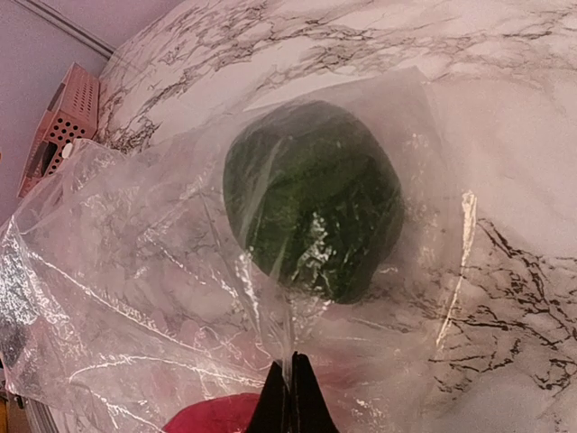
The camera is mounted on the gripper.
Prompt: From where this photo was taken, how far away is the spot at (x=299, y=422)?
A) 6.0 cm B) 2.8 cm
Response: A

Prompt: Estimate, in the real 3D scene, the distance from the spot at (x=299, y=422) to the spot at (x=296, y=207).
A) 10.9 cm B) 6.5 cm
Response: B

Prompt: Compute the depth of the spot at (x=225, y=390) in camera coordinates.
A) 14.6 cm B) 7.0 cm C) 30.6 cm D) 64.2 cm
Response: A

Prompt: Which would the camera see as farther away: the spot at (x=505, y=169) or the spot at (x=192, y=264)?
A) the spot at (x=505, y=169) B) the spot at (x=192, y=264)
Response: B

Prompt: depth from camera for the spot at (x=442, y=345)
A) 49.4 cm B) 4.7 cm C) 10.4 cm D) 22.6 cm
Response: C

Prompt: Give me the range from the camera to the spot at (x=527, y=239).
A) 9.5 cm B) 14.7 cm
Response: A

